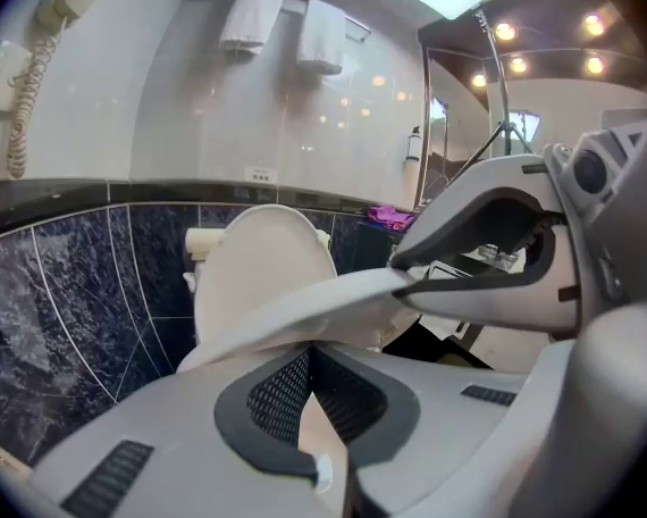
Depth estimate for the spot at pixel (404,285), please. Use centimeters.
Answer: 9.6 centimetres
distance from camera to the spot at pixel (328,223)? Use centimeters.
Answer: 63.7 centimetres
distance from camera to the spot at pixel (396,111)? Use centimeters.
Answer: 59.5 centimetres
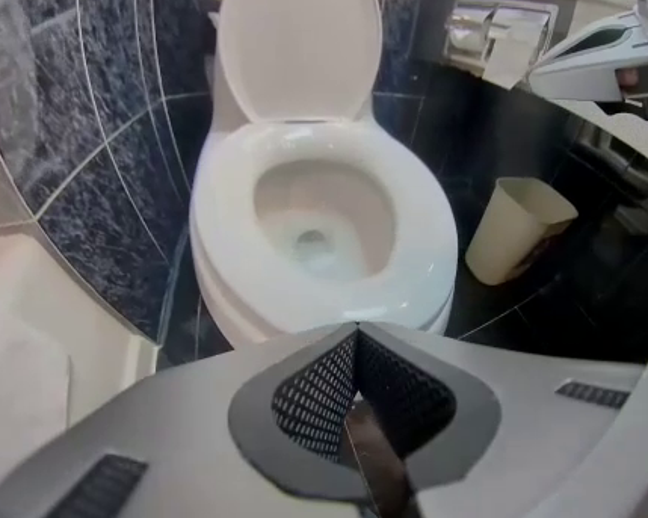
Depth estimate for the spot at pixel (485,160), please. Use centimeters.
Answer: 73.9 centimetres
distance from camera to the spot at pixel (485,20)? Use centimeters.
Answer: 25.1 centimetres
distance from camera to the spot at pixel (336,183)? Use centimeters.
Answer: 46.6 centimetres
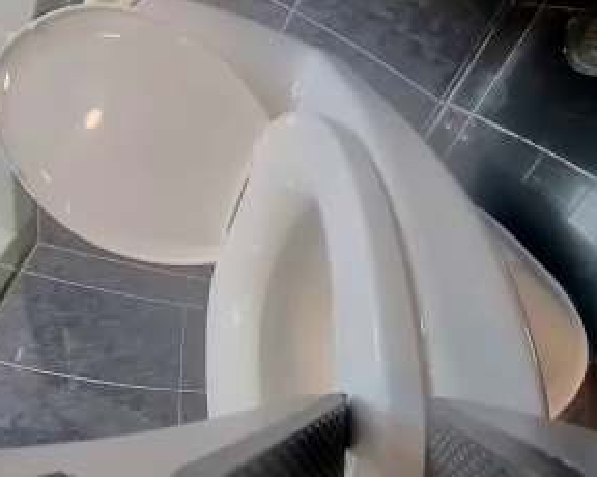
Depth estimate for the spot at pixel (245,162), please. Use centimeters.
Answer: 42.2 centimetres
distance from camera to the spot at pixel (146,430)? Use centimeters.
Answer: 52.7 centimetres
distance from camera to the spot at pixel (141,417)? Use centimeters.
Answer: 54.3 centimetres
